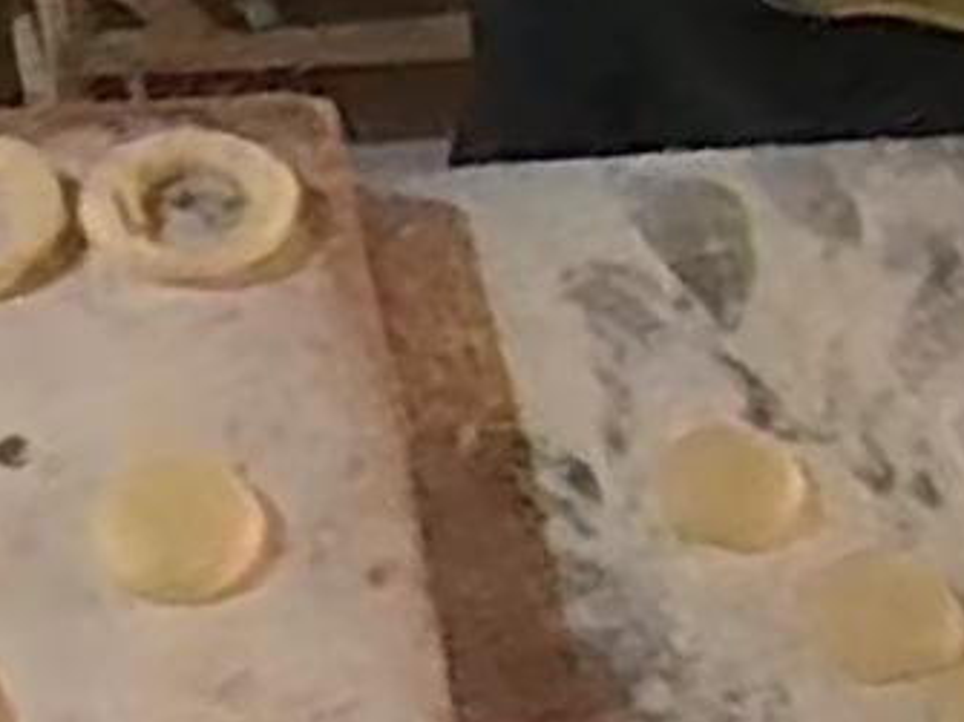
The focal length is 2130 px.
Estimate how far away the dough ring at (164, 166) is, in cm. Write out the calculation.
Edge pixels: (79, 205), (303, 205)
Physical size ≈ 7.3 cm
Size in the image = 303 - 79 = 224 px
Depth = focal length · physical size / size in the image = 2130 · 7.3 / 224 = 69.4 cm
